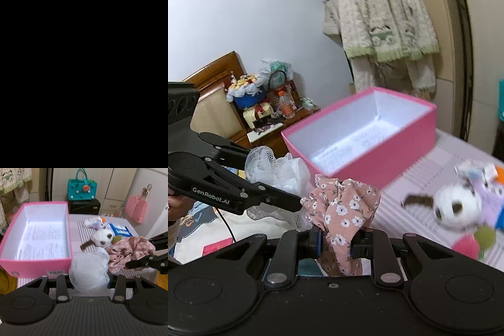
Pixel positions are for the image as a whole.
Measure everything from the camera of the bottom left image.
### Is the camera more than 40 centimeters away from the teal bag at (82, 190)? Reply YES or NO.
YES

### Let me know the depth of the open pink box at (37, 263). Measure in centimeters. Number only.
19.9

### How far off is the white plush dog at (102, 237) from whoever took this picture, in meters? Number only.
0.347

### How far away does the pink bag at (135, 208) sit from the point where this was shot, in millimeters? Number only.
953

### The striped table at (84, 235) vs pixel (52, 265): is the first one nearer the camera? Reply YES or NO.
NO

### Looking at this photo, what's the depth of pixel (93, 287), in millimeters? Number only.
105

